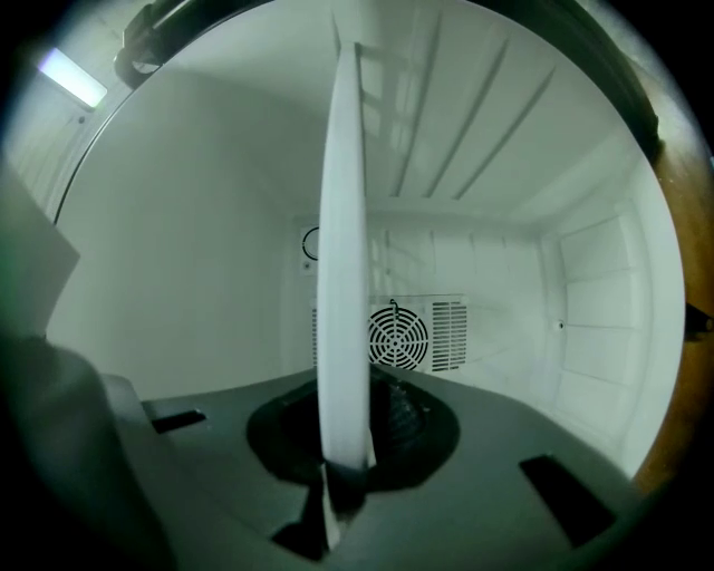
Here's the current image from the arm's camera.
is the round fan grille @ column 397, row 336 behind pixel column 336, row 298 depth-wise yes
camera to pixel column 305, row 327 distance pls 20.2 centimeters
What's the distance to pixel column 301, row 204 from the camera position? 20.4 centimeters
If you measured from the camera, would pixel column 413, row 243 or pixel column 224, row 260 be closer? pixel column 224, row 260
